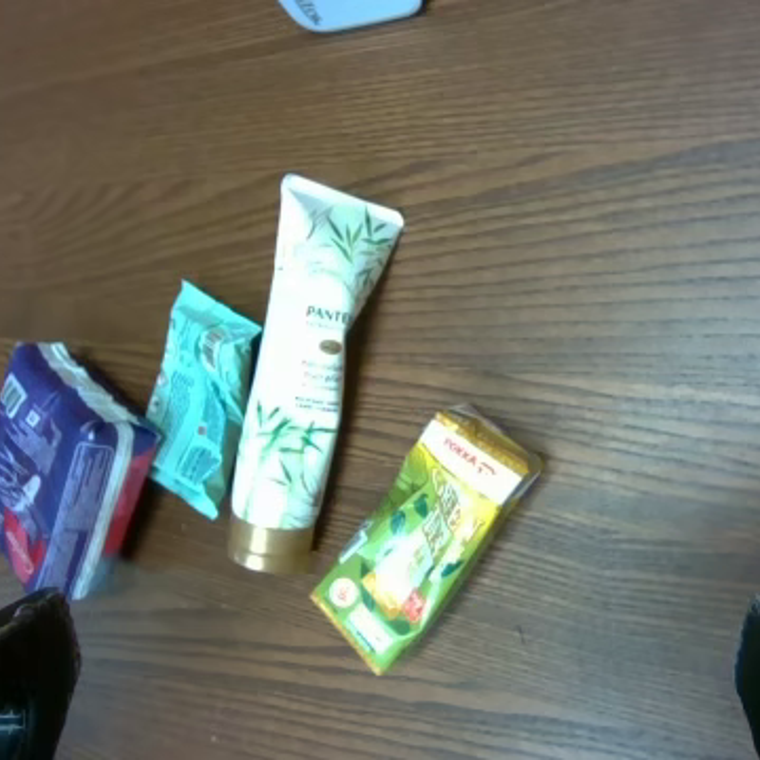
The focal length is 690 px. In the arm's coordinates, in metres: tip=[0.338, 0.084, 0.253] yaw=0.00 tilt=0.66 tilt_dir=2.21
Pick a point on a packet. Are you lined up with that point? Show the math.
Packet: pixel (412, 552)
Spot straight below the gripper: (633, 494)
Offset right in the picture ≈ -0.101 m
Offset up in the picture ≈ -0.030 m
Picture right, in the arm's axes = (cos(yaw), sin(yaw)) = (cos(0.00), sin(0.00)) = (1.000, 0.000)
Picture up, in the arm's axes = (-sin(yaw), cos(yaw)) = (0.000, 1.000)
Move = offset right × picture right + offset up × picture up = -0.101 × (1.000, 0.000) + (-0.030) × (0.000, 1.000) = (-0.101, -0.030) m
New position = tip + move = (0.338, 0.084) + (-0.101, -0.030) = (0.237, 0.054) m
Length of the move = √((-0.101)² + (-0.030)²) = 0.105 m
Lined up (within 0.02 m)? 0.105 ≥ 0.02, so no
